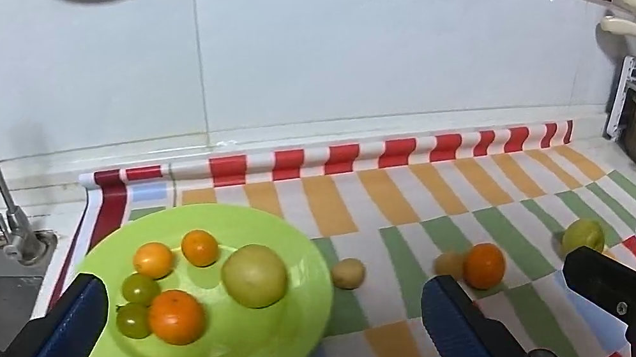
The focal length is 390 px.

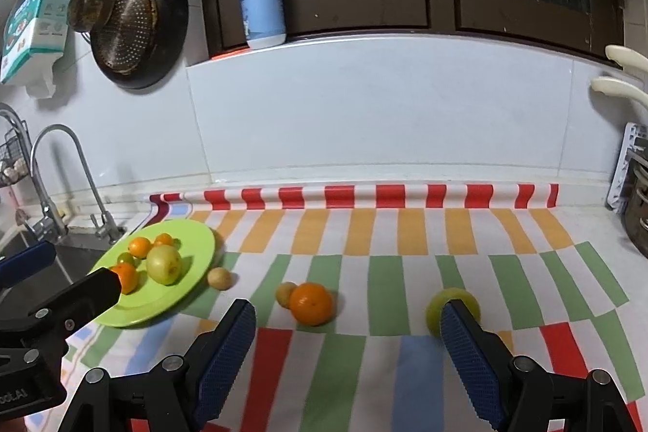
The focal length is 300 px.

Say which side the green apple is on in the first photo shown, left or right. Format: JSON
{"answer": "right"}
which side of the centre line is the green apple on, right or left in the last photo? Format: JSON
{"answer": "left"}
